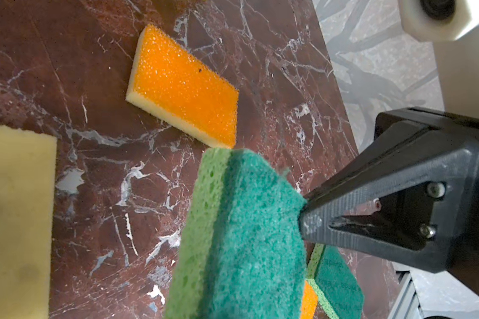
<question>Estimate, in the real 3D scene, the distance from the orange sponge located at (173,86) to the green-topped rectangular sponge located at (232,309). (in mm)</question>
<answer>212</answer>
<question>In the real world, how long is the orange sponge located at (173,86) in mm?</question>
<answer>114</answer>
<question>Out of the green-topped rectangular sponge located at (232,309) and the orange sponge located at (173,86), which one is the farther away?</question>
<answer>orange sponge</answer>
